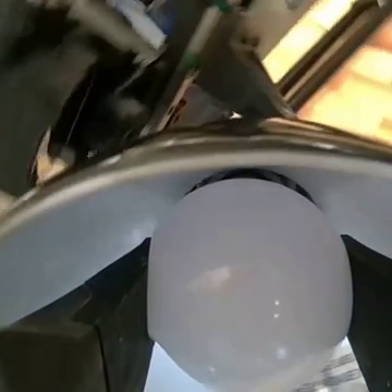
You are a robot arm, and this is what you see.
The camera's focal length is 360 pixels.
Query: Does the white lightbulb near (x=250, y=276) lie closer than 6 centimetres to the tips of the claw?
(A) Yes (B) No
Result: (A) Yes
